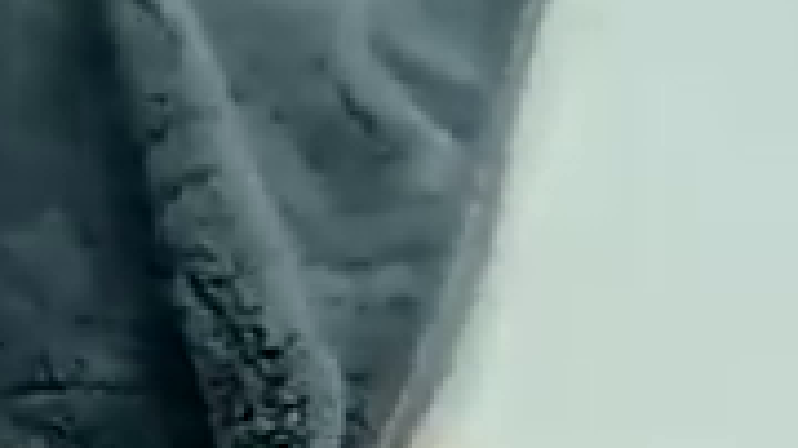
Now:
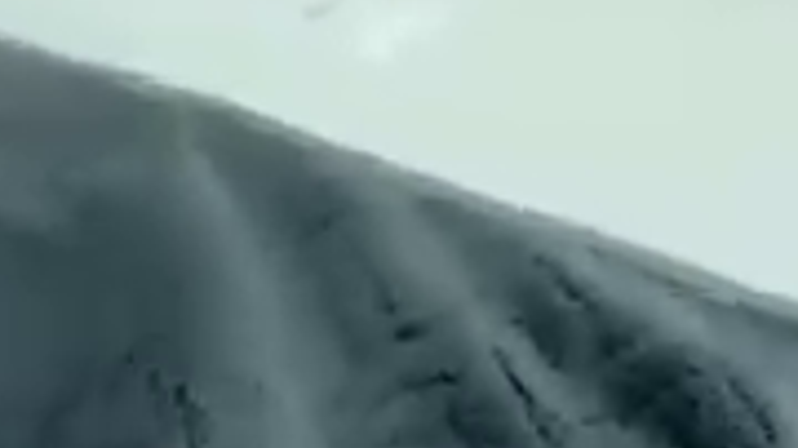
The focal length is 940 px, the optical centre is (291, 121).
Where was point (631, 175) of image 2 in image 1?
out of view
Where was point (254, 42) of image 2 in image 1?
out of view
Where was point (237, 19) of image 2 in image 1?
out of view
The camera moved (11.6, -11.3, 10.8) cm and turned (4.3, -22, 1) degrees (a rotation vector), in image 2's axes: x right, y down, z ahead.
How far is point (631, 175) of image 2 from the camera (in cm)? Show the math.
Same point in image 1: out of view, so can't triangulate
Depth ≈ 28.2 cm
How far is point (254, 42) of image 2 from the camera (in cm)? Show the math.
Same point in image 1: out of view, so can't triangulate
Depth ≈ 37.6 cm
